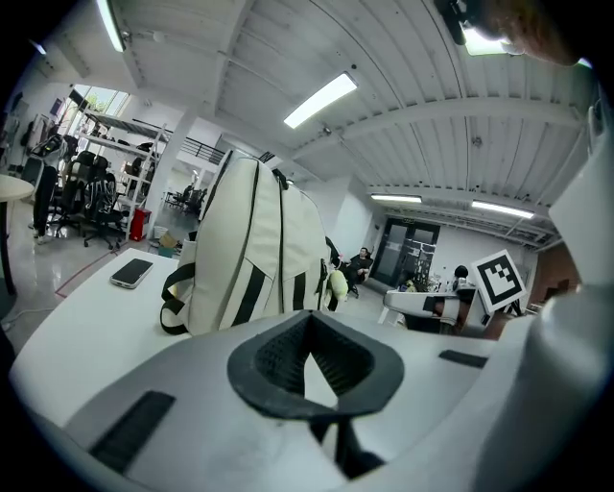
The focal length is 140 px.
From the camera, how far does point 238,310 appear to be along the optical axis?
0.680ft

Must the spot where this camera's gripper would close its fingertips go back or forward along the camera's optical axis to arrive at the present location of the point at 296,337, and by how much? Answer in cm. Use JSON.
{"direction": "back", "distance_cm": 2.4}

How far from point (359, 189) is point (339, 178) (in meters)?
0.62

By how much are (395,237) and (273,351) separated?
5.34 m

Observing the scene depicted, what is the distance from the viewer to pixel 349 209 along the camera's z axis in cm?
356.0

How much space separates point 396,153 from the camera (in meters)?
2.09

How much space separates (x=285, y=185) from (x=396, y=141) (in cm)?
253.7

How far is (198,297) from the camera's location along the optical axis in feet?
0.67

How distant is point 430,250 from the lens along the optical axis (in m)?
3.69

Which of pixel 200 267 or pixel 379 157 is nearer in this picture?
pixel 200 267

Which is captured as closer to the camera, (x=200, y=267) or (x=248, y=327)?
(x=248, y=327)

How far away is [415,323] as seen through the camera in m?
0.16

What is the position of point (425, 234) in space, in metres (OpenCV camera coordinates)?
(3.707, -0.247, 3.867)

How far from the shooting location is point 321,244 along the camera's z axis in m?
0.38

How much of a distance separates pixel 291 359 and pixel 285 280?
0.626ft

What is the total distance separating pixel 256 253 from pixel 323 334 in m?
0.18

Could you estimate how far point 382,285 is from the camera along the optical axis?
412.7 cm

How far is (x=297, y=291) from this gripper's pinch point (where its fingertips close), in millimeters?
176

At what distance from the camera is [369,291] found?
3859 millimetres

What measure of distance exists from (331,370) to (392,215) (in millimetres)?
5385

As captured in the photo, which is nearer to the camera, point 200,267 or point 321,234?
point 200,267

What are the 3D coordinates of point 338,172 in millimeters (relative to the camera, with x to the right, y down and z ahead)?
(778, -1840, 3539)

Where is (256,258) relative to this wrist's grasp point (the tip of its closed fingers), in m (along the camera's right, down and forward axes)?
(-0.094, -0.026, 0.122)

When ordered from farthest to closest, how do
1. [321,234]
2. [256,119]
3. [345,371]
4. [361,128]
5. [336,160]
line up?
[336,160]
[256,119]
[361,128]
[321,234]
[345,371]

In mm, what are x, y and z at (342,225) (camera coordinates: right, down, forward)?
(858, -433, 3527)

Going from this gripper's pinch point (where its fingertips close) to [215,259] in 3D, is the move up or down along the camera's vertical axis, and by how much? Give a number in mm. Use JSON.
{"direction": "up", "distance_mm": 25}

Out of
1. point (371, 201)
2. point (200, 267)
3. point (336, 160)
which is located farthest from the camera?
point (371, 201)
